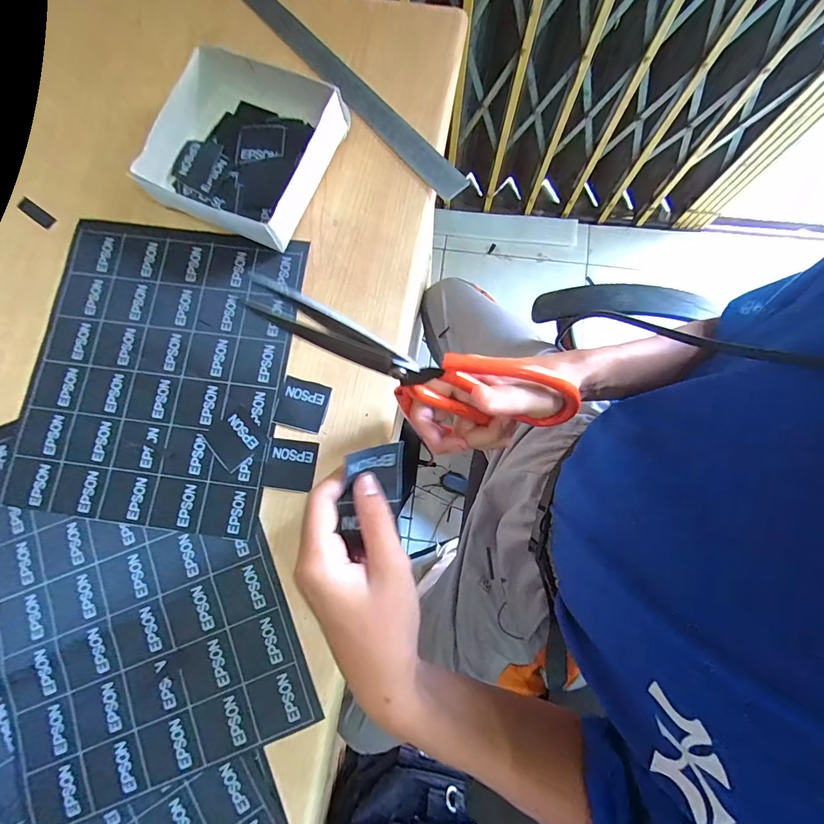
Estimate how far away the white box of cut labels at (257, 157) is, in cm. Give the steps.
Edge pixels: (282, 68), (201, 221)
Real span ≈ 15.0 cm
Apparent span = √((282 - 201)² + (221 - 68)²) = 173 px
Focal length ≈ 410 px
Depth = focal length × real span / apparent span = 410 × 15.0 / 173 = 35.5 cm
